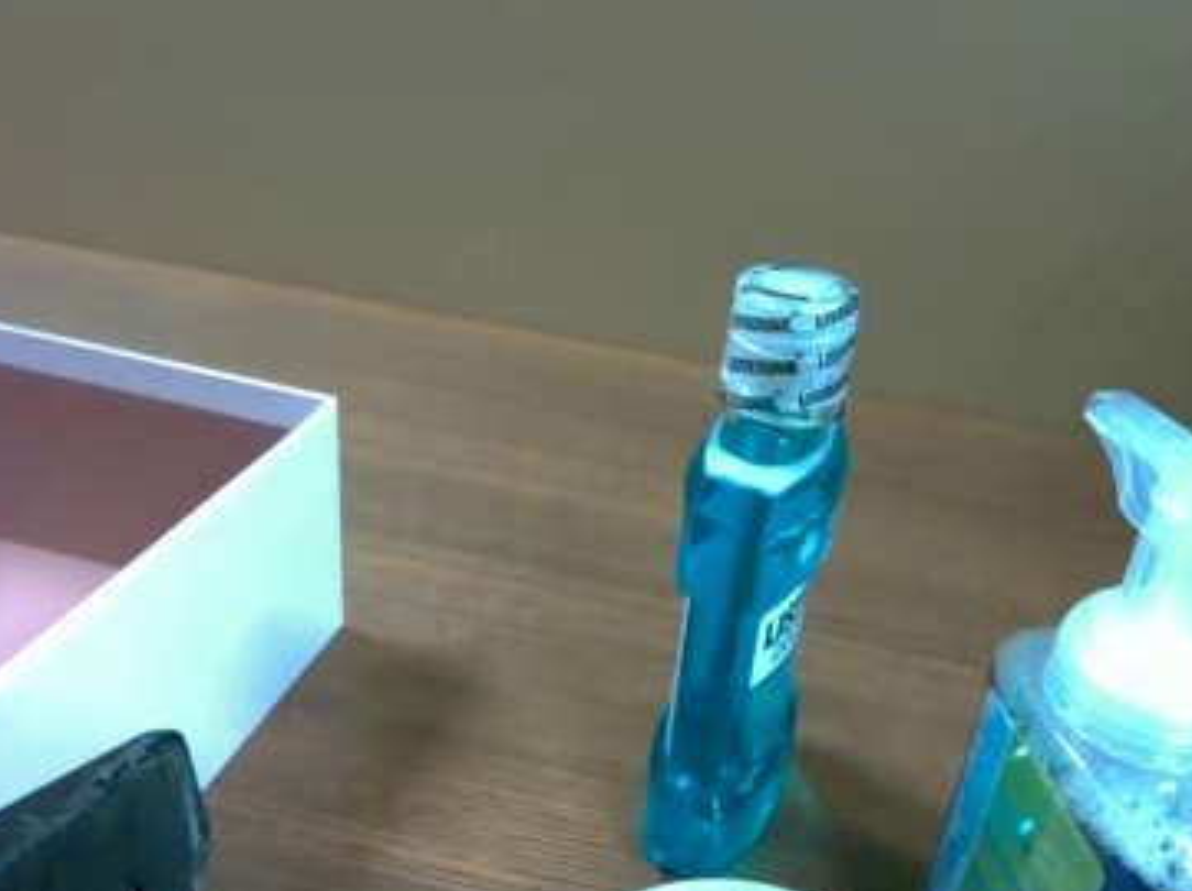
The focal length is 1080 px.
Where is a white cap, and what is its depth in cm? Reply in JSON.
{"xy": [794, 301], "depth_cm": 25.3}
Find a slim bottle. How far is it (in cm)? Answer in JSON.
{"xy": [771, 460], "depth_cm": 26.0}
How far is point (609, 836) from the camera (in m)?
0.321
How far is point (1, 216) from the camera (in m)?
0.663
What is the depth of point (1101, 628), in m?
0.235
